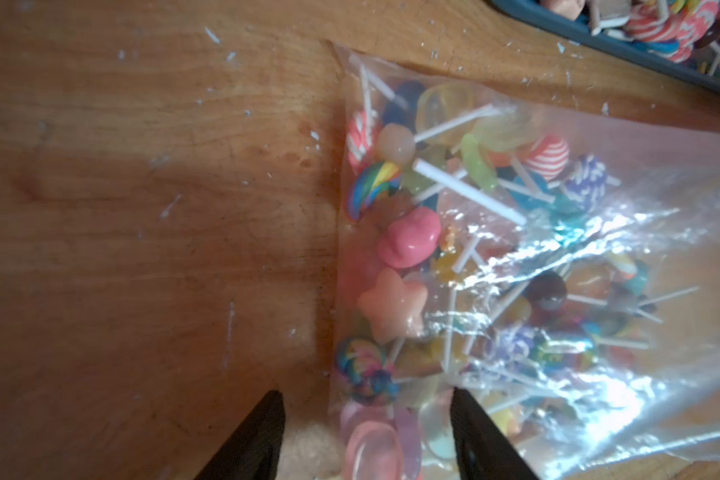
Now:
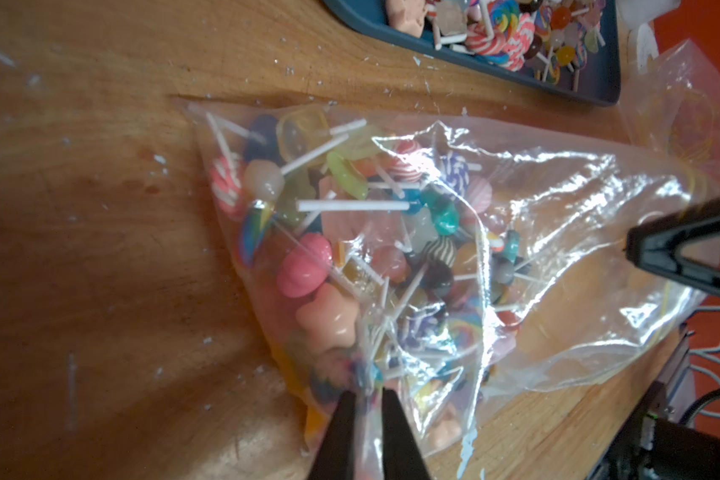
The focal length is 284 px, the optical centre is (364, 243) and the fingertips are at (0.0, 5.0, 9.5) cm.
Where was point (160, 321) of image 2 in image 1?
[299, 287]
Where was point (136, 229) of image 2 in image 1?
[290, 199]
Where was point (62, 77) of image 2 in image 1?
[251, 54]
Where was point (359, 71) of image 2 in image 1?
[499, 57]
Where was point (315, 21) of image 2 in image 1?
[463, 3]
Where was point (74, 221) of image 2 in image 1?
[246, 185]
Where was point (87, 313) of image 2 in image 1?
[247, 268]
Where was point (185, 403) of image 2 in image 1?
[309, 366]
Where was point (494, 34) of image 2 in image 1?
[668, 17]
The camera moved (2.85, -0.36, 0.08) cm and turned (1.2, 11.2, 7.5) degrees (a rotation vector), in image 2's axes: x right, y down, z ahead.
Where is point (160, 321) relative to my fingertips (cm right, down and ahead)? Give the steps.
Match in image 1: (299, 287)
Lens distortion: small
With the camera's turn undone = (299, 287) rotated by (-1.2, -11.2, -7.5) degrees = (244, 309)
Disparity in x = 244 - 160 = 84 px
Pixels from centre = 244 - 364 = -120 px
Depth = (focal length · move right - pixels from centre · move ahead) / disparity = (284 · 2.85 - (-120) · 0.08) / 84 = (809.4 - (-9.6)) / 84 = 819 / 84 = 9.8 cm
Right of the camera ≈ -7.0 cm
Down from the camera ≈ 2.5 cm
Offset = (right, down, depth) - fingertips = (-7.0, 2.5, 9.8) - (0.0, 5.0, 9.5) = (-7.0, -2.5, 0.3) cm
Between the fingers? no
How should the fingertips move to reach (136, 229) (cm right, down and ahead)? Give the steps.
Match in image 1: (290, 199)
Lens distortion: small
With the camera's turn undone = (290, 199) rotated by (-1.2, -11.2, -7.5) degrees = (222, 217)
Disparity in x = 222 - 136 = 86 px
Pixels from centre = 222 - 364 = -142 px
Depth = (focal length · move right - pixels from centre · move ahead) / disparity = (284 · 2.85 - (-142) · 0.08) / 86 = (809.4 - (-11.36)) / 86 = 820.76 / 86 = 9.5 cm
Right of the camera = (x - centre x) · depth / focal length = (136 - 364) · 9.5 / 284 = -7.6 cm
Down from the camera = (y - centre y) · depth / focal length = (229 - 243) · 9.5 / 284 = -0.5 cm
Offset = (right, down, depth) - fingertips = (-7.6, -0.5, 9.5) - (0.0, 5.0, 9.5) = (-7.6, -5.5, 0.0) cm
Between the fingers? no
